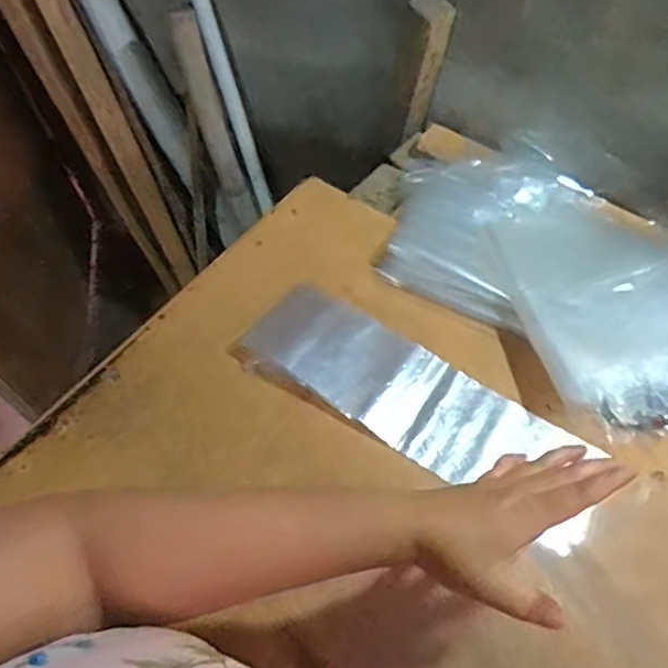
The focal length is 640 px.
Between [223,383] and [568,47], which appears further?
[568,47]

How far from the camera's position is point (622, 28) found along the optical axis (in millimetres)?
685

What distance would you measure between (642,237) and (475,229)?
0.20m

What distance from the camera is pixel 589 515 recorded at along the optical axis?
1.786 feet

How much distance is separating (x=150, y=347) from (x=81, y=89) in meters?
0.92

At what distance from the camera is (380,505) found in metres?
0.40

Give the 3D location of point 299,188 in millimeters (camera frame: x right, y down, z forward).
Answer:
(-42, -184, 814)

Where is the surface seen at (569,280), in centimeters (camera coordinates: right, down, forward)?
(25.7, -5.9, 68.8)

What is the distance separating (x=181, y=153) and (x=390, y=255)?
87.0cm

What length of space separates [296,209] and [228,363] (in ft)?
0.74

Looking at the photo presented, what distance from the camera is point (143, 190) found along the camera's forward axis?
5.132 ft

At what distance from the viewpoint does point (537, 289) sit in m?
0.69

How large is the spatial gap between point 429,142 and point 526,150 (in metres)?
0.13

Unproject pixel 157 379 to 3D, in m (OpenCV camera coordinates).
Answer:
(-0.176, 0.045, 0.643)

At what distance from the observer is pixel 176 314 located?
686 millimetres

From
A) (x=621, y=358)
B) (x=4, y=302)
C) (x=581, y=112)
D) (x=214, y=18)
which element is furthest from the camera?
(x=4, y=302)

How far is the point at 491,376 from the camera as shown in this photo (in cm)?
66.6

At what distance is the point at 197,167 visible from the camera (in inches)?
54.61

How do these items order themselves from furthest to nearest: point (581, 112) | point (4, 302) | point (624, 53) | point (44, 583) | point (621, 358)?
point (4, 302) → point (581, 112) → point (624, 53) → point (621, 358) → point (44, 583)

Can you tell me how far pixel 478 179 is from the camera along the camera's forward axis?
794mm

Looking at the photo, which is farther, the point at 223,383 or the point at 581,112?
the point at 581,112

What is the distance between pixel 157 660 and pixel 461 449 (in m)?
0.38

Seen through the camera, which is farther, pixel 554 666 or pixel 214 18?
pixel 214 18
